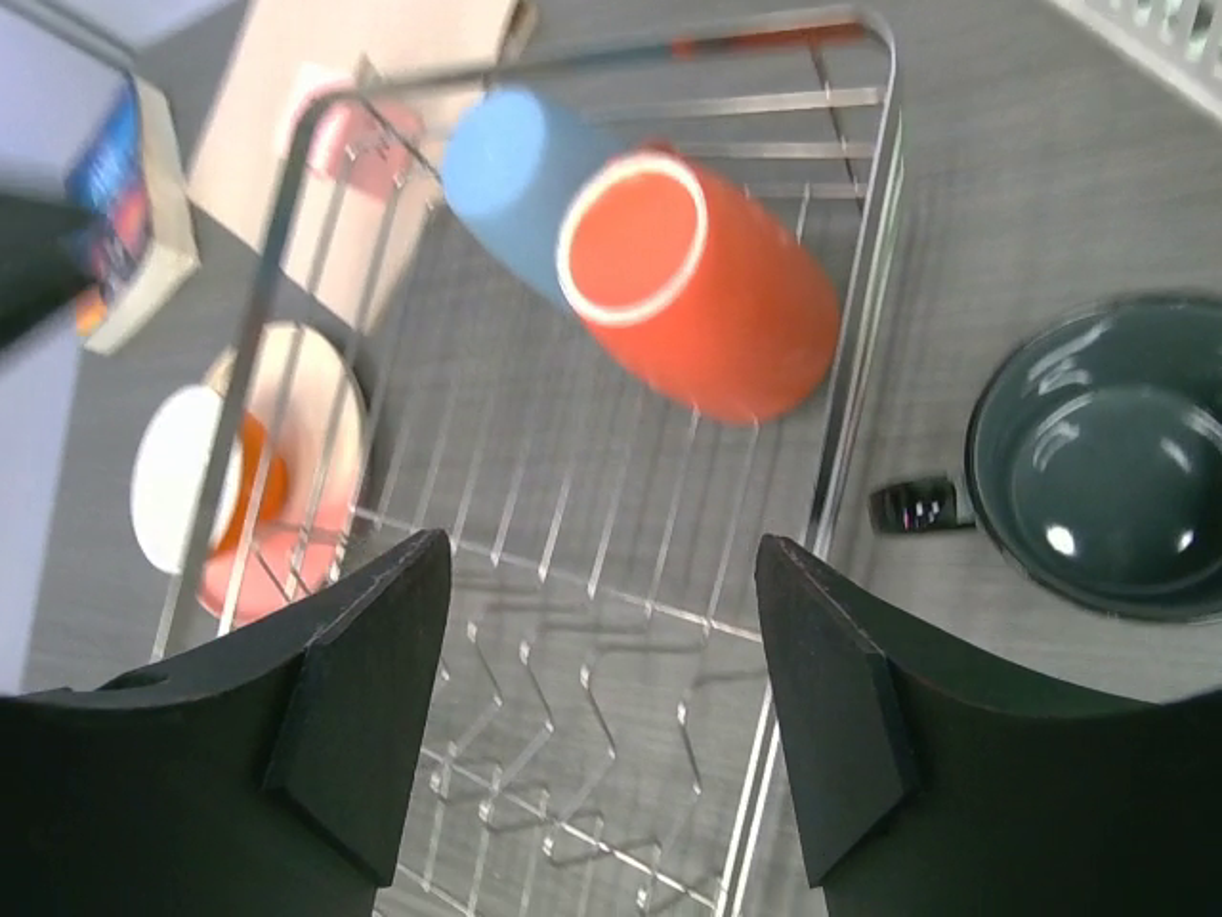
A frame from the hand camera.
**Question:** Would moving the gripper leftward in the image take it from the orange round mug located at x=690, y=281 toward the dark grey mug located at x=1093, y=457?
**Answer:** no

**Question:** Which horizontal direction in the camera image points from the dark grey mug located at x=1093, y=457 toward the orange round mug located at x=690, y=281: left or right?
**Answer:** left

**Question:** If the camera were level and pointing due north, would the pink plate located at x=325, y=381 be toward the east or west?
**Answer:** west

